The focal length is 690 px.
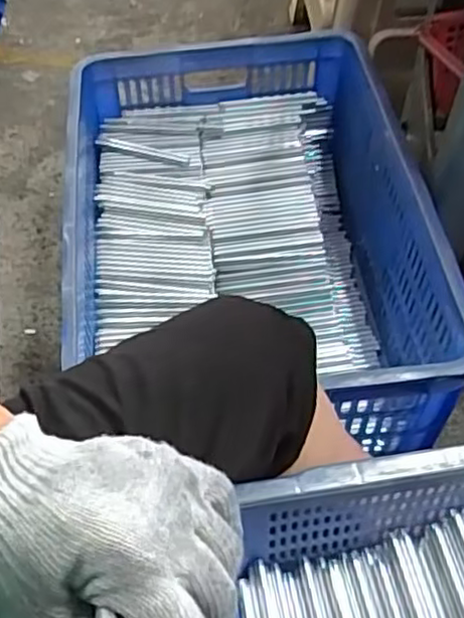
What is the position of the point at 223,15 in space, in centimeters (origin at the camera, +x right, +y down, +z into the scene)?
(-2.4, -68.8, 170.1)

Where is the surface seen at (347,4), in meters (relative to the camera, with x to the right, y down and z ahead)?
(0.201, -0.535, 1.296)

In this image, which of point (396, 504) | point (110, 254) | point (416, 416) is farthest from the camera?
point (110, 254)

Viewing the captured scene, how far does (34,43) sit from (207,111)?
26.77 inches

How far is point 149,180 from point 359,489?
0.67 metres

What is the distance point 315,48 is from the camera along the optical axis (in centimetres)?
107.6

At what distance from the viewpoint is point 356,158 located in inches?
44.01

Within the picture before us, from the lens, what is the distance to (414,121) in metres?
1.20

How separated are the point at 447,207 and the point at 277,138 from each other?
301 mm

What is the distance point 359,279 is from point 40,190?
58.3 centimetres

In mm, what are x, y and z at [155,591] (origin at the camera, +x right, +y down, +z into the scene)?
(-28, 102, 240)

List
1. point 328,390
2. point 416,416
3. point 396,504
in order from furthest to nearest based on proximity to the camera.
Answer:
point 416,416 → point 328,390 → point 396,504

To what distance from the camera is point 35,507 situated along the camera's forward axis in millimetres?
253

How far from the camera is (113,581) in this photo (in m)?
0.24

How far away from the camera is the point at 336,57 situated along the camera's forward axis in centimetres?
107.8

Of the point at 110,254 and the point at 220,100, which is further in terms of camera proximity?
the point at 220,100

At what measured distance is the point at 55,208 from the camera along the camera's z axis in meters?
1.20

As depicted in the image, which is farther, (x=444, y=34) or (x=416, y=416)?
(x=444, y=34)

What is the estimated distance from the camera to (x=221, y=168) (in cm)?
104.7

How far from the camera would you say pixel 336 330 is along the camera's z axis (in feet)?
3.12

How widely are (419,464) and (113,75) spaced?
2.602ft

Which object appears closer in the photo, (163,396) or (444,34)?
(163,396)

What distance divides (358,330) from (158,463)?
0.75 metres
